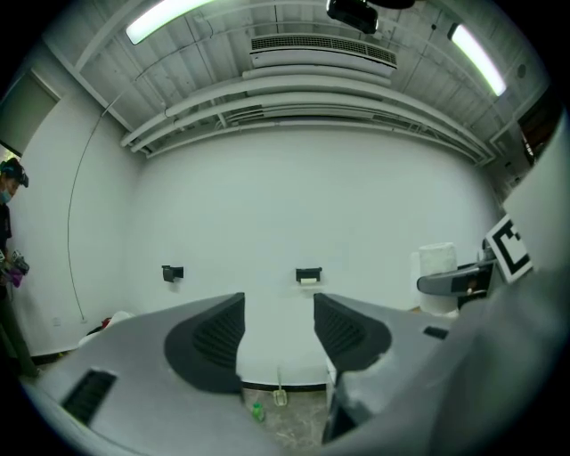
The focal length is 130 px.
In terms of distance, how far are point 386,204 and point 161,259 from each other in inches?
84.85

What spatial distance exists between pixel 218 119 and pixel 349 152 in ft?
5.408

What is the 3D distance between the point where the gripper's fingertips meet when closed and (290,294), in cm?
91.6

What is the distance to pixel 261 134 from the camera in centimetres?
123.3

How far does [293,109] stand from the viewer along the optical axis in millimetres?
1122

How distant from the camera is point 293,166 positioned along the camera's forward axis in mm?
1124

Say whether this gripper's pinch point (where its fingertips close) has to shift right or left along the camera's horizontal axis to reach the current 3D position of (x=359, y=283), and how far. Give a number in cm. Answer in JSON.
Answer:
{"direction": "right", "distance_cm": 55.9}

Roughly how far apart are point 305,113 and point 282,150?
54.3 centimetres

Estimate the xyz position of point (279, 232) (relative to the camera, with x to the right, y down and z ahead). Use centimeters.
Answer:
(-4.2, 3.4, 100.9)

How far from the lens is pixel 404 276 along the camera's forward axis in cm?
88.0

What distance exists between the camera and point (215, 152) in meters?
1.219

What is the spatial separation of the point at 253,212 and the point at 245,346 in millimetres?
1105

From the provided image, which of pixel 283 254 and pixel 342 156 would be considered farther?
pixel 342 156

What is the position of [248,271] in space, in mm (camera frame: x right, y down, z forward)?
(-275, 328, 961)

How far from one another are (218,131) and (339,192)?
4.561ft

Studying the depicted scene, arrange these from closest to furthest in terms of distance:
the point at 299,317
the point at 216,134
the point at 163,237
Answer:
the point at 299,317 → the point at 163,237 → the point at 216,134

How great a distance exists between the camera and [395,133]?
1195 millimetres

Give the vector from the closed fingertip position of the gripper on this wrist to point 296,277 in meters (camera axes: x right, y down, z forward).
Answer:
(0.070, 0.289, 0.773)

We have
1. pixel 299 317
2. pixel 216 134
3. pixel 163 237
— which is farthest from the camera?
pixel 216 134

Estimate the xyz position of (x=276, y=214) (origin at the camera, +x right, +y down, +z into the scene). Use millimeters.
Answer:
(-64, -104, 1039)

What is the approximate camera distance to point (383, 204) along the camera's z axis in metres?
1.015

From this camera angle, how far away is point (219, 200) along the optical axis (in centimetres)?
109.3

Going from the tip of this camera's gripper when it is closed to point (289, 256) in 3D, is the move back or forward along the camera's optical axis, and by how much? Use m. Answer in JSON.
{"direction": "forward", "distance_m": 0.858}

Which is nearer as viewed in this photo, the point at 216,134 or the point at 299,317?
the point at 299,317

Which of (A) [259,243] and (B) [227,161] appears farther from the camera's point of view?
(B) [227,161]

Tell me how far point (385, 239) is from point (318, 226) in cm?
58.2

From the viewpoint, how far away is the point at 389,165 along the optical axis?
1.096 meters
